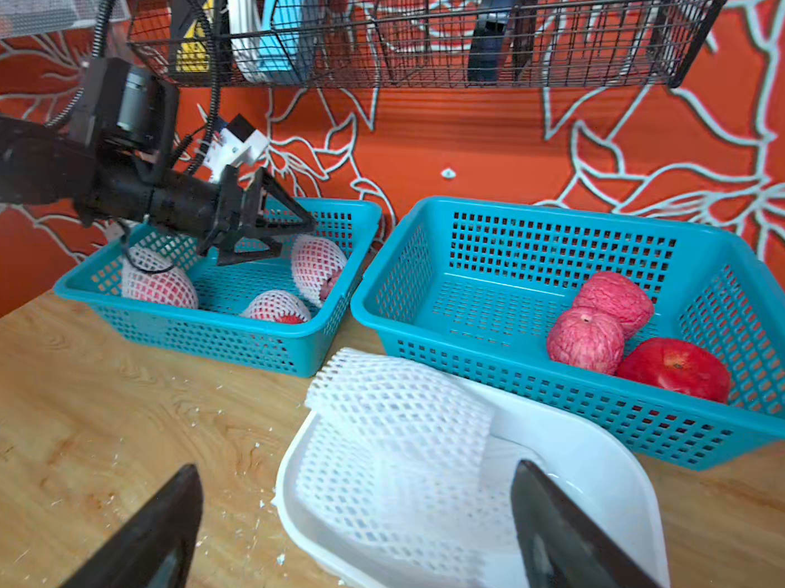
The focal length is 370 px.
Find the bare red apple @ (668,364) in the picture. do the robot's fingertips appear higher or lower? The robot's fingertips are lower in the picture.
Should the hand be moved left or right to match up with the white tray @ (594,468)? Confirmed: right.
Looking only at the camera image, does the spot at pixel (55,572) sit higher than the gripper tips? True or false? False.
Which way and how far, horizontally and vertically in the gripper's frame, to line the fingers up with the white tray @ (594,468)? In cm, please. To line the gripper up with the white tray @ (594,468) in its own frame, it should move 18.1 centimeters to the right and 17.0 centimeters down.
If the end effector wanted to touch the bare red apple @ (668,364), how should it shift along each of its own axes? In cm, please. Move the gripper 26.3 centimeters to the right, 12.3 centimeters down and 19.2 centimeters forward.
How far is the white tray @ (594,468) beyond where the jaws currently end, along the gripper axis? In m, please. Estimated 0.133 meters.
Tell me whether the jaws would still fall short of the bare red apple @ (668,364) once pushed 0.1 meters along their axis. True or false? true
